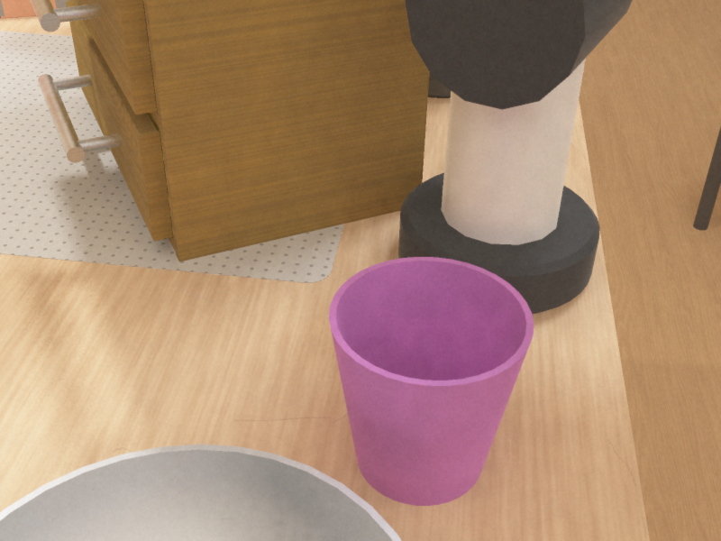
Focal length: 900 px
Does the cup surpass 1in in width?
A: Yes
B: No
A
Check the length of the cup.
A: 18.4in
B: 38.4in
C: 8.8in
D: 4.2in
D
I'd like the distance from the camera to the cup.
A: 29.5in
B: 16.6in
B
